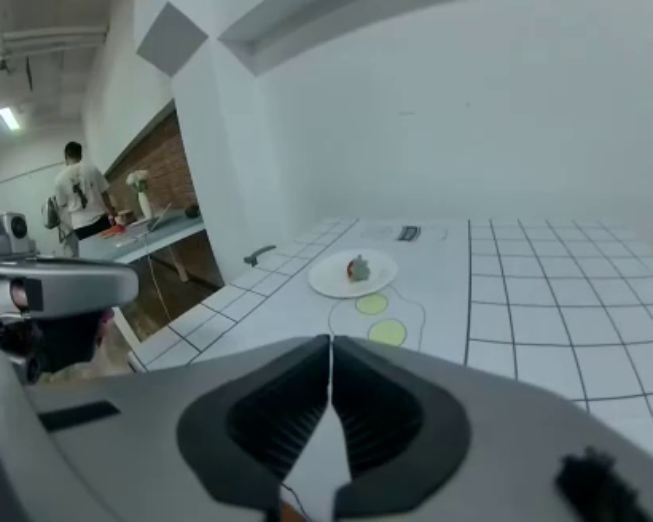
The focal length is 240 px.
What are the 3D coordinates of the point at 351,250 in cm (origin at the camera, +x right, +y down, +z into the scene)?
(5.2, -2.1, 50.6)

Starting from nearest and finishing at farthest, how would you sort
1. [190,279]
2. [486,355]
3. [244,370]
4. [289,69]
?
[244,370]
[486,355]
[289,69]
[190,279]

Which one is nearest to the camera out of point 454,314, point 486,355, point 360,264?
point 486,355

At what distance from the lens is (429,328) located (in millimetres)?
282

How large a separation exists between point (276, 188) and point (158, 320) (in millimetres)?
1546

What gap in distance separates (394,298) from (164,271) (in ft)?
9.70

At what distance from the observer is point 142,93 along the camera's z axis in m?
1.14

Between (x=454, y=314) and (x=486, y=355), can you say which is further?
(x=454, y=314)

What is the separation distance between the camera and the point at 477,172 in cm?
52.6

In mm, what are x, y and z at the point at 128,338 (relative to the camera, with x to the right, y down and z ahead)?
(-941, 405, 975)

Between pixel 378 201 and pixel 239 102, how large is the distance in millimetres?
629

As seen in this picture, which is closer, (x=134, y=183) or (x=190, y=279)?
(x=134, y=183)

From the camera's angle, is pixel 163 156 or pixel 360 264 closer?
pixel 360 264

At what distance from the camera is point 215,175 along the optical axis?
89.3cm

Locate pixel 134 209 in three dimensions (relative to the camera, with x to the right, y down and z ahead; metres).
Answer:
(-2.496, -0.575, 2.604)

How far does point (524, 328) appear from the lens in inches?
9.31

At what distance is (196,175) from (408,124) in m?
0.93

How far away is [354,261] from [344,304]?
0.08 meters

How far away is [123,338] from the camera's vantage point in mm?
1520

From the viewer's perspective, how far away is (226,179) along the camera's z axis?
0.86 meters

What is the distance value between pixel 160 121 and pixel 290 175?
1.24 meters

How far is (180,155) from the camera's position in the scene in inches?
54.39

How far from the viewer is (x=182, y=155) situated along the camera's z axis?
1370mm
